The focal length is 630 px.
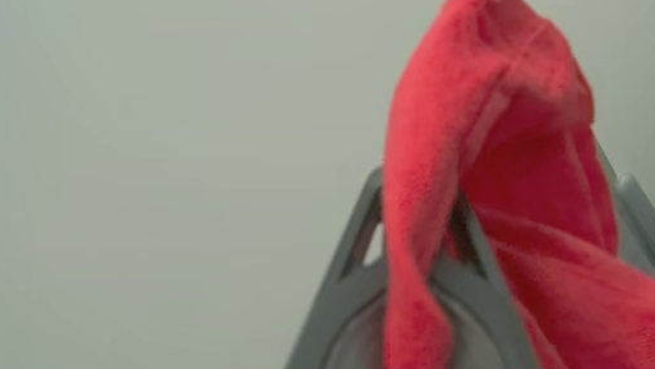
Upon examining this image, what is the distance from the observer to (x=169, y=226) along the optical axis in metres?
0.512

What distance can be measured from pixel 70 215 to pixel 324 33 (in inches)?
10.83

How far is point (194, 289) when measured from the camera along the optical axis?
1.718ft

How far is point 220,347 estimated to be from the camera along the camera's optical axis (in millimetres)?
536

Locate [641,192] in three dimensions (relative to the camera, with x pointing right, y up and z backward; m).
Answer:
(0.444, -0.010, -0.829)

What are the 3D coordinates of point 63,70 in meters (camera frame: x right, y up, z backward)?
(-0.191, 0.084, -0.467)

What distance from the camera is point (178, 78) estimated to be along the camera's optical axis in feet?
1.688

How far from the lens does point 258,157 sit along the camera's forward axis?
55.4cm

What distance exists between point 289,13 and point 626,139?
0.542 m

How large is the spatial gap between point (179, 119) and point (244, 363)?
8.43 inches

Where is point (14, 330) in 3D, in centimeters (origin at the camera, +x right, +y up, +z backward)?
(-21.5, -10.0, -45.5)

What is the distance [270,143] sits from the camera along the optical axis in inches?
22.02

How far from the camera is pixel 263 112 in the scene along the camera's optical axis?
0.557 metres

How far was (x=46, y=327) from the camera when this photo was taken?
46.6 cm

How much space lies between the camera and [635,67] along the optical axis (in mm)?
851
